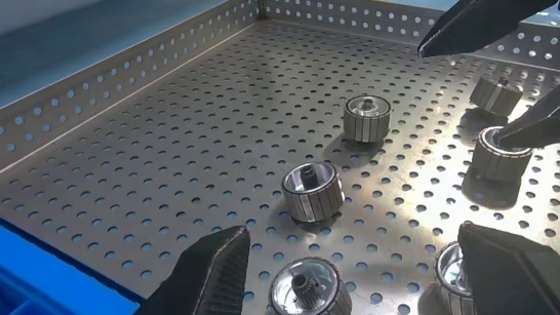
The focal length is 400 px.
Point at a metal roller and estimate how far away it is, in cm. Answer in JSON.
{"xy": [313, 191], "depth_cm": 23.1}
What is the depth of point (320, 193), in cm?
23.2
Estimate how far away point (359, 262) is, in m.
0.227
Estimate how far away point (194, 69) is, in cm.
42.4
